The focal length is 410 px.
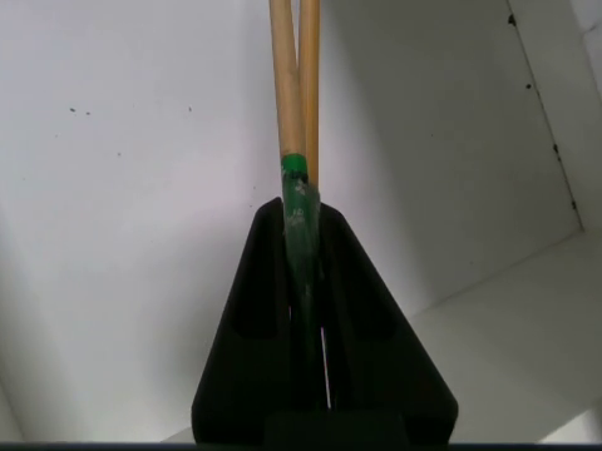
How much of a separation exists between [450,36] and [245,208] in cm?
18.7

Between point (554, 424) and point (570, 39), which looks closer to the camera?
point (554, 424)

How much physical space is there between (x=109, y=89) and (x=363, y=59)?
0.516 feet

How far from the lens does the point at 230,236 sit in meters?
0.24

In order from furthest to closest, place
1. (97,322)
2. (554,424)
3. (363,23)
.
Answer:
(363,23)
(97,322)
(554,424)

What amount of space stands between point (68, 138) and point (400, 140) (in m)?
0.20

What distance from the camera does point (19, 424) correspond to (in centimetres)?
20.7

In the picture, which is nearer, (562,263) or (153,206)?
(153,206)

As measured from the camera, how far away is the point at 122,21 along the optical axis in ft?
0.74

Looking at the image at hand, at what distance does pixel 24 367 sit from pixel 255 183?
0.530 feet

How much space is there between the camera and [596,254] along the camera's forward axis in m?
0.28

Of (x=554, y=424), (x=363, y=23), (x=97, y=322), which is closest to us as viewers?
(x=554, y=424)

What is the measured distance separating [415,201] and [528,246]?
3.83 inches

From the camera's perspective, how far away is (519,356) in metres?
0.20

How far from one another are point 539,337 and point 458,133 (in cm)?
14.4

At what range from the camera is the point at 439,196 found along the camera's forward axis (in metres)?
0.28

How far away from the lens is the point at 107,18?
0.732 ft

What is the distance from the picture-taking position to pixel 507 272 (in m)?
0.30

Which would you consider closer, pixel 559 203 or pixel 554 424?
pixel 554 424

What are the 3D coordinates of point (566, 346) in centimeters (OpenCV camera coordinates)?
(11.8, 5.4, 19.1)

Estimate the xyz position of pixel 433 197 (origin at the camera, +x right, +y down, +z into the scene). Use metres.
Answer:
(0.087, -0.019, 0.281)

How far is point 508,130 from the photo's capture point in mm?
302

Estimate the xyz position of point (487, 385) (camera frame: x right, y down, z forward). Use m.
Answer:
(0.080, 0.069, 0.182)
